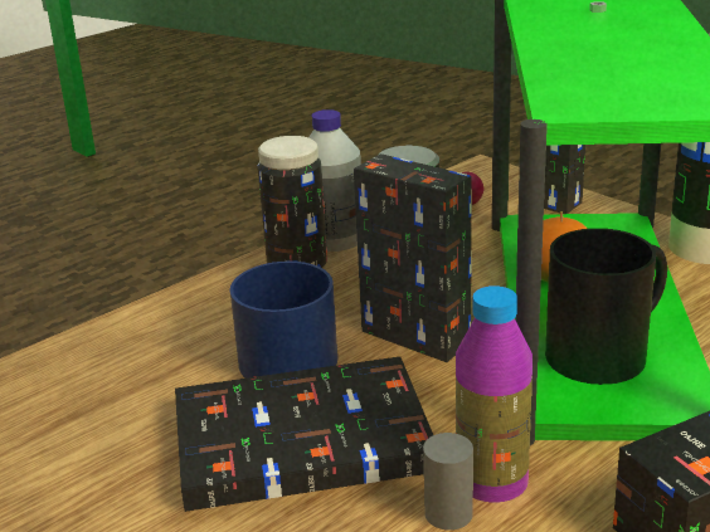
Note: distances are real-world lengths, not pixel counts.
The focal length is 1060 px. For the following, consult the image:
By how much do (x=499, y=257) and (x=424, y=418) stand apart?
32.2 centimetres

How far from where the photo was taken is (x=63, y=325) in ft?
9.38

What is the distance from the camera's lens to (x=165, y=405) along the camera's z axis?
90.6cm

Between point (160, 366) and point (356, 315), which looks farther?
point (356, 315)

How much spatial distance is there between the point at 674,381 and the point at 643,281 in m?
0.10

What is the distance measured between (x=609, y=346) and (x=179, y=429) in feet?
1.16

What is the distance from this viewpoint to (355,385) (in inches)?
34.74

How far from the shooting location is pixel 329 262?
1.12 metres

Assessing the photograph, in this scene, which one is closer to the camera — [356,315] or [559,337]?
[559,337]

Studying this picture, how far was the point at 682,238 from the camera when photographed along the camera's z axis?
1087mm

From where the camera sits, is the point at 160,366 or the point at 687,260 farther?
the point at 687,260

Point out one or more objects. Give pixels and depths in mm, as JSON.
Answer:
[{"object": "bottle", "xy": [495, 396], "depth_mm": 734}, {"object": "mug", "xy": [283, 330], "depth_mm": 891}, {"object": "box", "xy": [414, 254], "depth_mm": 914}, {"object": "cylinder", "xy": [448, 481], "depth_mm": 734}]

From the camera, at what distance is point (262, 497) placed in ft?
2.60

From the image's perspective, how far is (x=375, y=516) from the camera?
771 millimetres

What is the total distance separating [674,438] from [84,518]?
42.7 centimetres

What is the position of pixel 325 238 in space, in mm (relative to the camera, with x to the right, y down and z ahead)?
(-31, -29, 1100)

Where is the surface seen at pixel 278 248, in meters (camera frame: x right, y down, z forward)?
(-0.078, -0.018, 1.080)

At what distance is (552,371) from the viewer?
89.7cm
